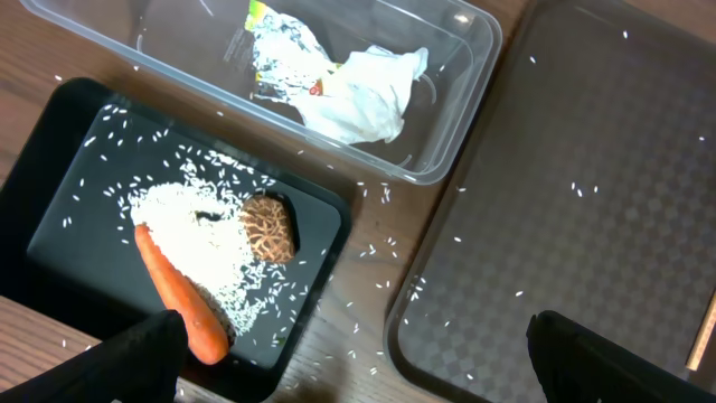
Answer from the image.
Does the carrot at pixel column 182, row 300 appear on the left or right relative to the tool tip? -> left
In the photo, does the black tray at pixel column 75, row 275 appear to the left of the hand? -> yep
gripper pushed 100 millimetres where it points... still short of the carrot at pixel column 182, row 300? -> yep
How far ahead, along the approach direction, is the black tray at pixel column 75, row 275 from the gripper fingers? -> roughly 195 millimetres
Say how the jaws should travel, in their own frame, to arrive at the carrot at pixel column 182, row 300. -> left by 153 millimetres, down by 141 millimetres, forward by 170 millimetres
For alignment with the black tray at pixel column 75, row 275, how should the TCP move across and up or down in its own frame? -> left by 262 millimetres, down by 134 millimetres
